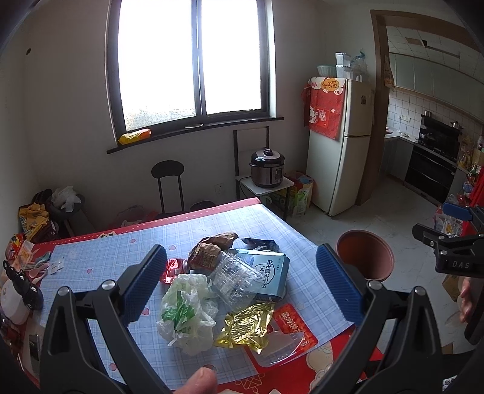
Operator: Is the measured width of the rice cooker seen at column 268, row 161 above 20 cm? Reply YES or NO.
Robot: YES
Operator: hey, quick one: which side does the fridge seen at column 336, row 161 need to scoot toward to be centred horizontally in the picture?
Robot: left
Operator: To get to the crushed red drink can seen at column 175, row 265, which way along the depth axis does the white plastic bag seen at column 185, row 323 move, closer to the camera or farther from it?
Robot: farther
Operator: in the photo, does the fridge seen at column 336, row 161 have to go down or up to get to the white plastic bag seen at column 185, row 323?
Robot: down
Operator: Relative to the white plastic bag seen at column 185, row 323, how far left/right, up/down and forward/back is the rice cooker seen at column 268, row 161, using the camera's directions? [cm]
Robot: right: 30.7 / up: 50.0 / forward: 111.4
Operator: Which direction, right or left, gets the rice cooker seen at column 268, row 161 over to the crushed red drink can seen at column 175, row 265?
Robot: left
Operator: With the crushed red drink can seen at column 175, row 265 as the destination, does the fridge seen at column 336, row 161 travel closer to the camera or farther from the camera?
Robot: closer
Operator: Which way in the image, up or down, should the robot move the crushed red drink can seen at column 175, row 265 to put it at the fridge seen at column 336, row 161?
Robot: up
